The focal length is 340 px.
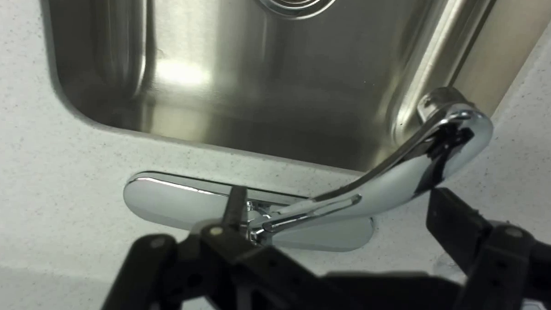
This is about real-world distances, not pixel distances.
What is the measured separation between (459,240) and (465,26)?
31.8cm

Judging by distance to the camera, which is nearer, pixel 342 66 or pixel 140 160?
pixel 140 160

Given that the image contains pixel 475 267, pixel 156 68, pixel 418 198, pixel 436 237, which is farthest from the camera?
pixel 156 68

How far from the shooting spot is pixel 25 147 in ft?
1.01

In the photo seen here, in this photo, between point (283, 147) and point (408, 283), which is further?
point (283, 147)

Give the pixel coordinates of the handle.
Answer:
(313, 210)

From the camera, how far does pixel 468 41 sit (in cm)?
36.7

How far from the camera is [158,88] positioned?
426mm

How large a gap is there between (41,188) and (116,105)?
0.364 feet

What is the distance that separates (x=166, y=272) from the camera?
9.7cm

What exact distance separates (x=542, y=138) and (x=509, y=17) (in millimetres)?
118

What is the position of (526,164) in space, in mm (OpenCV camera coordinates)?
(235, 9, 319)

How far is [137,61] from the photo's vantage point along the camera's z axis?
0.41 metres

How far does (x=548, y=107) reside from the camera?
0.29 meters

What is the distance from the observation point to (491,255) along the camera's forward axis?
96mm

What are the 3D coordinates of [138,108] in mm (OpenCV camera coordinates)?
(-165, -55, 401)

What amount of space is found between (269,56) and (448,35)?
0.678 ft

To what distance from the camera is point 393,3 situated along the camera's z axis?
1.295ft
